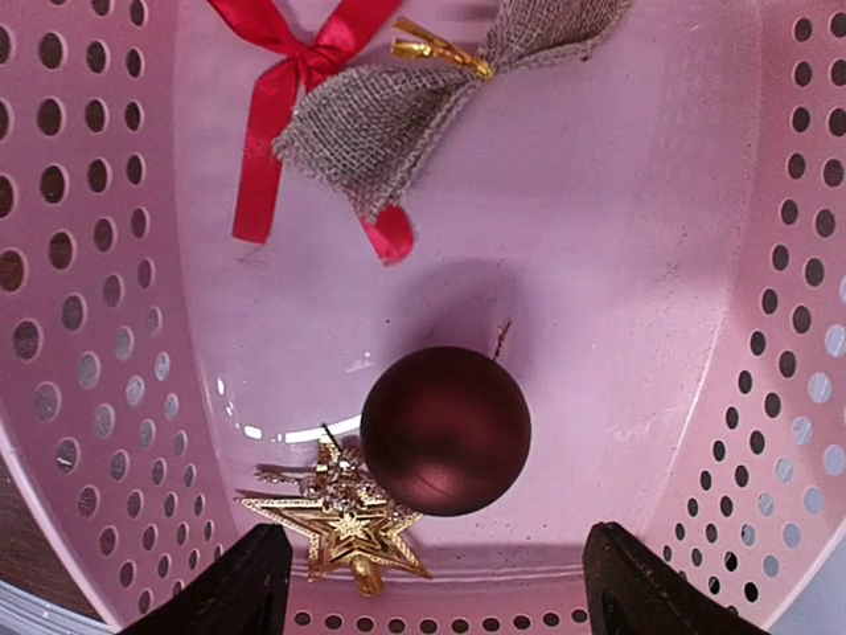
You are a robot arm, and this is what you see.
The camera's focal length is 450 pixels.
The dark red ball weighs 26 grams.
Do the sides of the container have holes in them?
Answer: Yes, many holes
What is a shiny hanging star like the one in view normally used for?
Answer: Holiday decoration
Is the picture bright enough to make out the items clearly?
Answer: Yes, it's bright enough
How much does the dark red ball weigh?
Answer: The dark red ball weighs 26 grams.
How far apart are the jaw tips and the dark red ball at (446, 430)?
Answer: 3.0 cm, roughly.
